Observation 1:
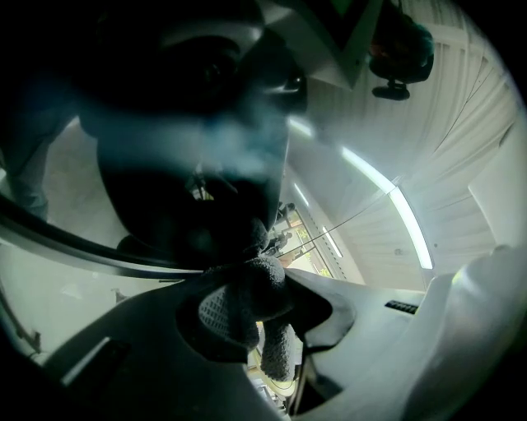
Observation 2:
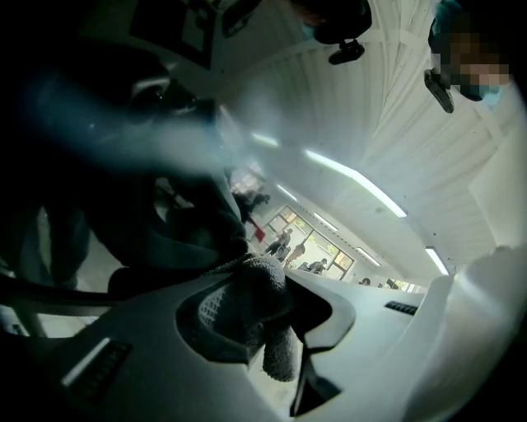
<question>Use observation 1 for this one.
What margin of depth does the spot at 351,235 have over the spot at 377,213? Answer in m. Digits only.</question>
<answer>0.99</answer>
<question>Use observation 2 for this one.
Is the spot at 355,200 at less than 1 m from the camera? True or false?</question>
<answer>false</answer>
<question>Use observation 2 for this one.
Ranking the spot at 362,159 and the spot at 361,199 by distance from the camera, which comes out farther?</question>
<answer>spot at 361,199</answer>
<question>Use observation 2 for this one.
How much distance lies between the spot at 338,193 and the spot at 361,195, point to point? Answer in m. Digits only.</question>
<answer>0.61</answer>
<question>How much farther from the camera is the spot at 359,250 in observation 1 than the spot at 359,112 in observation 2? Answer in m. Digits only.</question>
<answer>1.61</answer>
